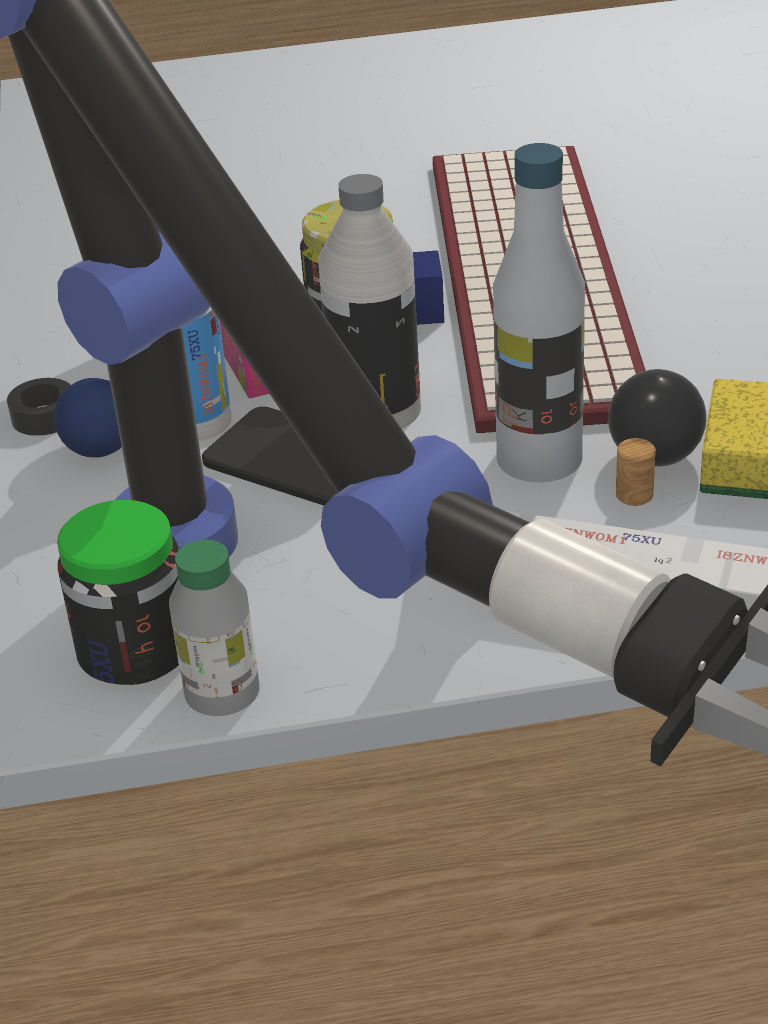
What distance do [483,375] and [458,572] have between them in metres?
0.408

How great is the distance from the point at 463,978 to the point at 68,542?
874 mm

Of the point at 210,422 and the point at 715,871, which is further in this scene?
the point at 715,871

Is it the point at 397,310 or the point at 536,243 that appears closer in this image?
the point at 536,243

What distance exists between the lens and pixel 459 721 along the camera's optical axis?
1.031m

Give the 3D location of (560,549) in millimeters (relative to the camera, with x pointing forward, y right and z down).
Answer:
(862, 88, 19)

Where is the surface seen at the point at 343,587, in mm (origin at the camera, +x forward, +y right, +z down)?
(1112, -26, 48)

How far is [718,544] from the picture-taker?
106.9cm

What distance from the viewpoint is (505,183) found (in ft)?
4.985

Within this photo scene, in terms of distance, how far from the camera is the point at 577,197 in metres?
1.490

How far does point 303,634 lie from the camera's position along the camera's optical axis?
1.077 meters

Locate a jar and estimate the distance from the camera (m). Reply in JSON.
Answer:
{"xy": [120, 590], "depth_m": 1.000}

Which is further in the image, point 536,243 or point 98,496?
point 98,496

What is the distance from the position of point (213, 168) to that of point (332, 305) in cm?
28.0

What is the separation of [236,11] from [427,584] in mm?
2996

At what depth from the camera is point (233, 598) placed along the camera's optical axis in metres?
0.985

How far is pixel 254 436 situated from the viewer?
124.1cm

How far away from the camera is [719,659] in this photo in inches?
32.77
